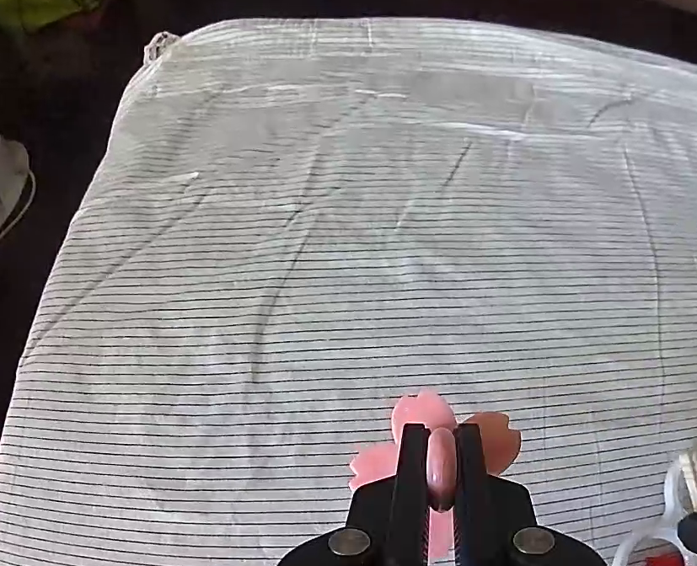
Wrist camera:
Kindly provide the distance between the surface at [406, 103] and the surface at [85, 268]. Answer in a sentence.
Between the surface at [406, 103] and the surface at [85, 268], the distance is 222 mm.
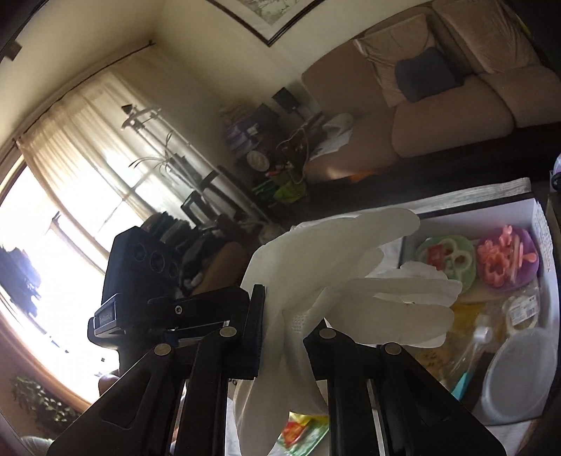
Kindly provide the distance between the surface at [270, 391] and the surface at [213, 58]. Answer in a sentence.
Between the surface at [270, 391] and the surface at [213, 58], the distance is 2513 mm.
